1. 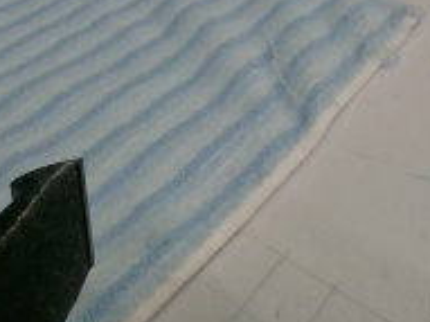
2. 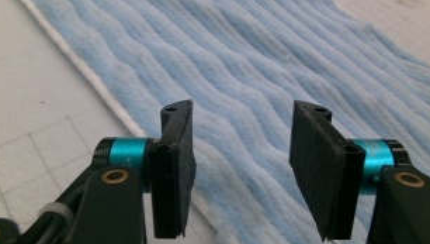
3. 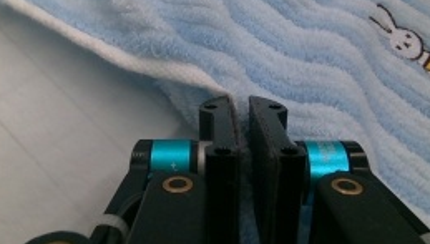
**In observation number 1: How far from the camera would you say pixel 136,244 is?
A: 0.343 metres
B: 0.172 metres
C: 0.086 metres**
B

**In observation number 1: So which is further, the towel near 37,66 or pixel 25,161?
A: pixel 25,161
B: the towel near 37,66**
B

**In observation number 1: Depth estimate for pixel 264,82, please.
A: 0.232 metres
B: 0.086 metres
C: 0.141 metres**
A

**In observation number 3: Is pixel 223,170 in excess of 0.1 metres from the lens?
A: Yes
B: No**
B

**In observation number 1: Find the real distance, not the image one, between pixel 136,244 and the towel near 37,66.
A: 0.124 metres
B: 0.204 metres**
A

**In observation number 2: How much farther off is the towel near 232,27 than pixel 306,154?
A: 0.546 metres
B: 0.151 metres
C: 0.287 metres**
B

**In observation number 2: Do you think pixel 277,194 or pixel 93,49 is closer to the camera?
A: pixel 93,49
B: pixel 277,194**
B

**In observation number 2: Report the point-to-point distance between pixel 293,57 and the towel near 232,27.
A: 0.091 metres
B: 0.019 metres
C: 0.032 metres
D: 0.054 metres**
D

